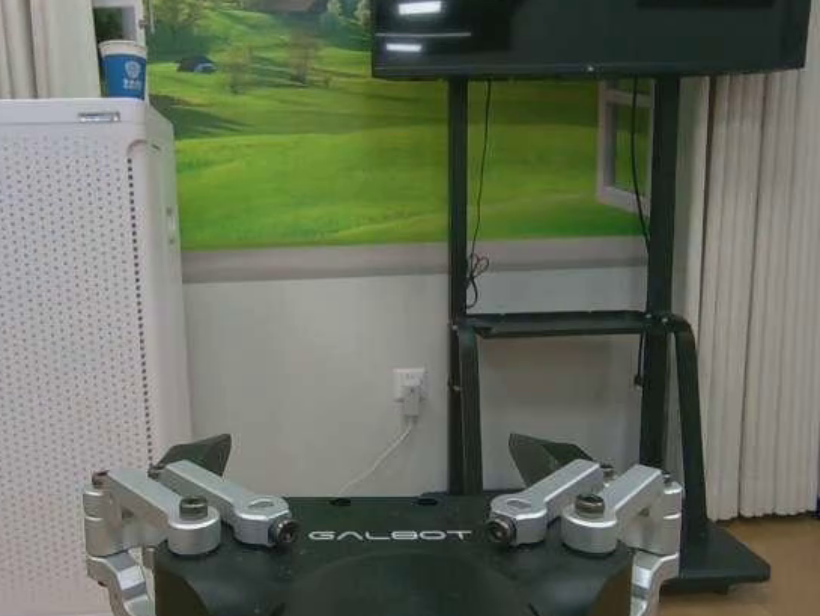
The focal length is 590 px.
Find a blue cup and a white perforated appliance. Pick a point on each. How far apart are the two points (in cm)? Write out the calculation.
Blue cup: pixel (122, 56), depth ≈ 107.8 cm
White perforated appliance: pixel (23, 369), depth ≈ 105.5 cm
Difference across the image ≈ 59.5 cm
Depth difference = 107.8 - 105.5 = 2.3 cm
Distance = √(difference across the image² + depth difference²) = √(59.5² + 2.3²) = 59.5 cm
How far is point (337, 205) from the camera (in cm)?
153.2
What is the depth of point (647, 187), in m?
1.553
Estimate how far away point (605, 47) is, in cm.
127.3
